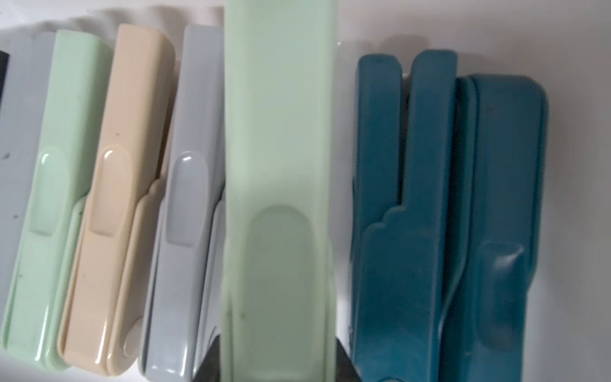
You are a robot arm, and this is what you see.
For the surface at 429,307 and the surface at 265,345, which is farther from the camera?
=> The surface at 429,307.
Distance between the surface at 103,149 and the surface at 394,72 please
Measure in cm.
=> 12.4 cm.
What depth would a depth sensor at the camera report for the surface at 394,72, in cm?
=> 12.4 cm.
